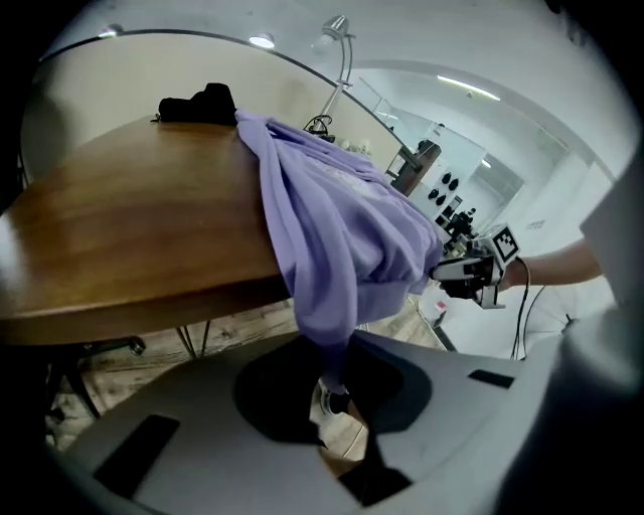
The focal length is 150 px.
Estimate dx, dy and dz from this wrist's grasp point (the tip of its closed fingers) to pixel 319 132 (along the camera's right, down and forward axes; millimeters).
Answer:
(-25, -458, 306)

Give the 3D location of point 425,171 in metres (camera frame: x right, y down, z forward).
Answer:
(1.002, -0.843, 1.239)

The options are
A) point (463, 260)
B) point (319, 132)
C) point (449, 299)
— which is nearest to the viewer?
point (463, 260)

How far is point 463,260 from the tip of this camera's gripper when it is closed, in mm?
281

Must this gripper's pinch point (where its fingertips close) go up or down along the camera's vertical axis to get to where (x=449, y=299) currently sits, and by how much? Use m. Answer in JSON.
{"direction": "down", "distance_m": 0.355}

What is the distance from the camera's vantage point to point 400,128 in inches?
110.27

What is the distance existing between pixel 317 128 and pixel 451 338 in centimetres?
184.5

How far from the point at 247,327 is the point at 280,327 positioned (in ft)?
0.548

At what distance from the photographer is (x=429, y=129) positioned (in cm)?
233.7

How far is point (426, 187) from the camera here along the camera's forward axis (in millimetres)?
2679

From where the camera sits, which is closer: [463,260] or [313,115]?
[463,260]

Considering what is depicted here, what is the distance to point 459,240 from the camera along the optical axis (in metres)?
3.376

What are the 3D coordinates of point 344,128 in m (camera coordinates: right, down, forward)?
(0.089, -0.571, 0.558)

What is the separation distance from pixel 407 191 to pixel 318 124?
4.362 feet

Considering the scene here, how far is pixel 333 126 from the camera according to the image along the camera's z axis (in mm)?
529

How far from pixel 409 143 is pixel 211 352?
14.720ft

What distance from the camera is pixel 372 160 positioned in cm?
78.3

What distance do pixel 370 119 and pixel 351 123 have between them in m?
0.120

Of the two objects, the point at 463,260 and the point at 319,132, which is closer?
the point at 463,260

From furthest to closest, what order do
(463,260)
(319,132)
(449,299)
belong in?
(449,299)
(319,132)
(463,260)

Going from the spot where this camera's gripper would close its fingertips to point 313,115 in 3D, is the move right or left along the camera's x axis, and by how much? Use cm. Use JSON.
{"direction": "left", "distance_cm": 5.1}

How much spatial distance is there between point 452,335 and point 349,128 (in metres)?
1.798

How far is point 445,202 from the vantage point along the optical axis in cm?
246.0

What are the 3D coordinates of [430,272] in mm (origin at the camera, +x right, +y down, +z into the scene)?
(199, 31, 253)

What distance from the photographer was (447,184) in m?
2.358

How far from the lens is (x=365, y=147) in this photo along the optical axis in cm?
58.0
